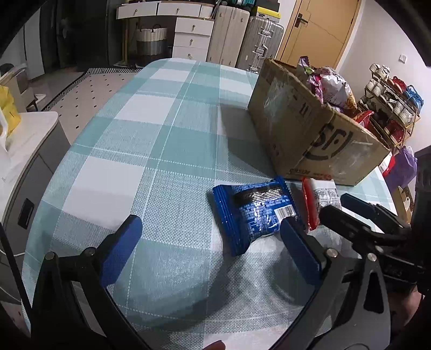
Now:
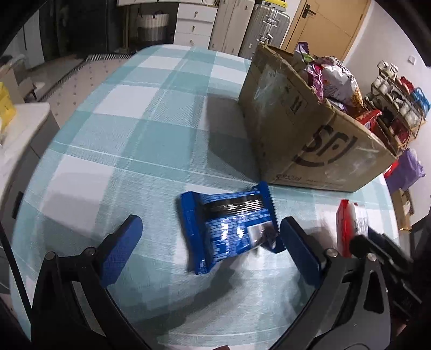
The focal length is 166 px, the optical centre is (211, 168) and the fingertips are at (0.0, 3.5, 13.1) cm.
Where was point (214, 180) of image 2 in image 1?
[237, 177]
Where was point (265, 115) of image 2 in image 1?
[275, 121]
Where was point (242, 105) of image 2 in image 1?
[251, 114]
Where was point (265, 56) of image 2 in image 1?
[273, 70]
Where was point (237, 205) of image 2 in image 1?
[263, 193]
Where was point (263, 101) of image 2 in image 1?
[273, 108]
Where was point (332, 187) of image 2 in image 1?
[335, 180]
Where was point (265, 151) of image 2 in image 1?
[278, 151]
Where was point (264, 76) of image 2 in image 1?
[273, 87]
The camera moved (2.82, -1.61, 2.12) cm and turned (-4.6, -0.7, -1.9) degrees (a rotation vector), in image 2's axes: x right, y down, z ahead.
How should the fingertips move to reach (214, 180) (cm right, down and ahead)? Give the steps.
In image 1: (237, 177)
Lens distortion: small
Without the rotation = (237, 177) rotated by (4.6, 0.7, 1.9) degrees = (239, 165)
Shift in x = 239 − 214 = 25 px
Pixels from centre = 239 − 211 = 28 px
Depth = (focal length × move right − pixels from centre × move ahead) ÷ shift = (166 × 2.82 − 28 × 2.12) ÷ 25 = (468.12 − 59.36) ÷ 25 = 408.76 ÷ 25 = 16.4 cm
Right of the camera = (x − centre x) × depth ÷ focal length = (214 − 211) × 16.4 ÷ 166 = 0.3 cm
Down from the camera = (y − centre y) × depth ÷ focal length = (180 − 168) × 16.4 ÷ 166 = 1.2 cm
From the fingertips = (right, down, depth) − fingertips = (0.3, 1.2, 16.4) − (0.0, 3.5, 13.1) = (0.3, -2.3, 3.3) cm
Between the fingers? no
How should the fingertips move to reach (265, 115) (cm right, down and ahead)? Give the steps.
In image 1: (275, 121)
Lens distortion: too large to triangulate
Estimated depth ≈ 15.7 cm
Right of the camera ≈ 5.5 cm
Down from the camera ≈ -5.4 cm
From the fingertips = (right, down, depth) − fingertips = (5.5, -5.4, 15.7) − (0.0, 3.5, 13.1) = (5.5, -8.9, 2.6) cm
Between the fingers? no
